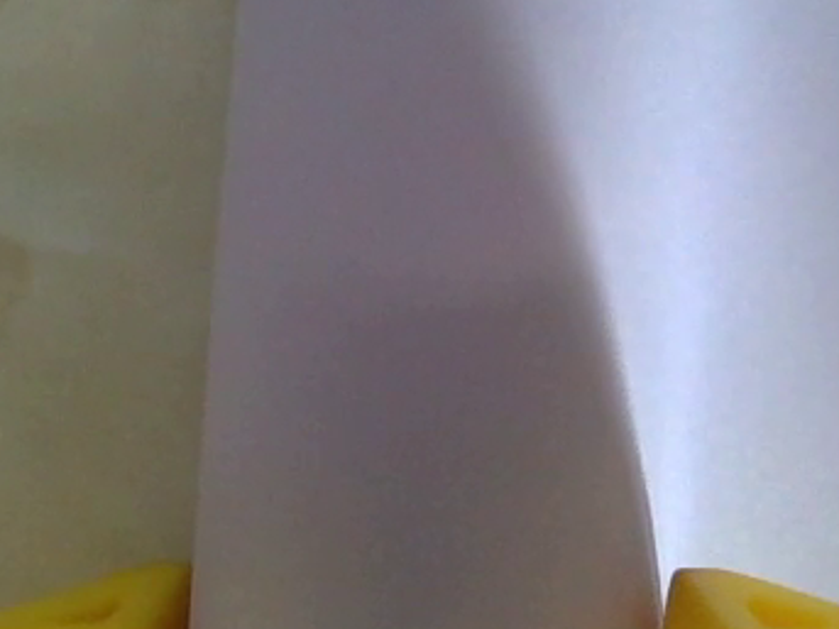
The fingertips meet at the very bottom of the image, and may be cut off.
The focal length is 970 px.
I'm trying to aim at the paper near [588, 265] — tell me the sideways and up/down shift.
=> Right 14 millimetres; up 32 millimetres
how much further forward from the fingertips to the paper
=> About 11 millimetres
